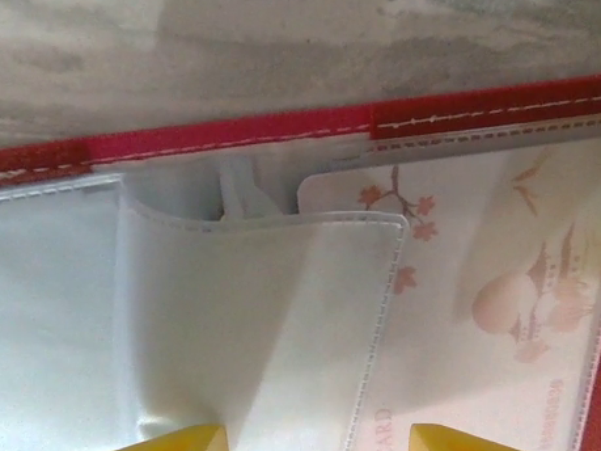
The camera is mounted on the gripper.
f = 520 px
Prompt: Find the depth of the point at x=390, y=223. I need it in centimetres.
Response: 8.4 cm

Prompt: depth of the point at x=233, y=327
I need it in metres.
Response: 0.080 m

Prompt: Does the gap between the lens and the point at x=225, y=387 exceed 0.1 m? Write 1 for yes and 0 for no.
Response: 0

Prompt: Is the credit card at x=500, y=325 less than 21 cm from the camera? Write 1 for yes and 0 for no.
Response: 1

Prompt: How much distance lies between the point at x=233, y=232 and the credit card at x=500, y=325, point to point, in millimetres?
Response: 56 mm

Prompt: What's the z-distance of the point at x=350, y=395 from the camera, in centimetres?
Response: 9.4 cm

